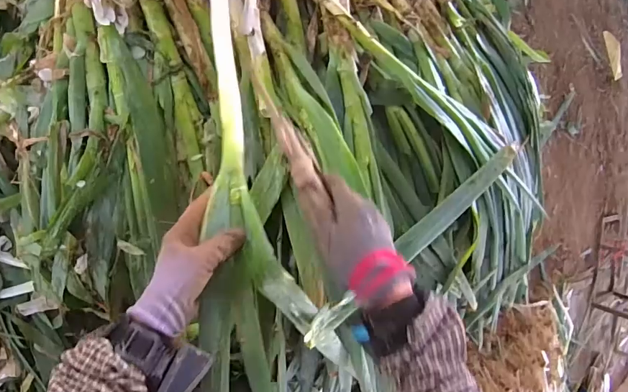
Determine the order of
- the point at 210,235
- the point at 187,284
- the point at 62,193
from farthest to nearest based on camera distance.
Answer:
1. the point at 62,193
2. the point at 210,235
3. the point at 187,284

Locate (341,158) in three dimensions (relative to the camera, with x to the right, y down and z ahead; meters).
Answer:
(0.037, -0.048, 0.578)

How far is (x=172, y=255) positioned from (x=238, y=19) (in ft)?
1.209

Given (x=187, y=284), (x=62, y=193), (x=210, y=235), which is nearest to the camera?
(x=187, y=284)

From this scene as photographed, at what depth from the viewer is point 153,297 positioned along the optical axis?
0.383 m

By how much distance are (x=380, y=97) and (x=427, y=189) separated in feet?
0.544

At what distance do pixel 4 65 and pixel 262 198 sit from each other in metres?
0.603

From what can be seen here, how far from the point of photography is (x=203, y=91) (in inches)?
23.36

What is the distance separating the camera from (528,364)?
56.76 inches

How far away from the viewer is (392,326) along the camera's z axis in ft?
1.346

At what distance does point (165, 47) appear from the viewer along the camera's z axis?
566 millimetres

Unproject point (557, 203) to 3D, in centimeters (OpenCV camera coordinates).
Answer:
(118.5, 1.9, 189.1)

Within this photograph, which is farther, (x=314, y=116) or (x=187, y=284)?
(x=314, y=116)

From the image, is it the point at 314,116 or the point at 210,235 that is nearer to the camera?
the point at 210,235

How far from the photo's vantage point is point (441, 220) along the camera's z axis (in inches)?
25.52

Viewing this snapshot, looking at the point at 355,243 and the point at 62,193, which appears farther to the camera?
the point at 62,193

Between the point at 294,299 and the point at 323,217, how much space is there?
9.9 centimetres

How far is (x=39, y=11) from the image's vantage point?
2.015ft

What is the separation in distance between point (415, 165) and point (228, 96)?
0.352 metres

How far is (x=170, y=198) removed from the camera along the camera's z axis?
1.880ft

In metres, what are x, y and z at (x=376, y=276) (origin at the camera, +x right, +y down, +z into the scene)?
(0.064, 0.077, 0.429)

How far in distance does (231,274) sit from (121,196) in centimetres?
22.9

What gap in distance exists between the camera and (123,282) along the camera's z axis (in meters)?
0.606
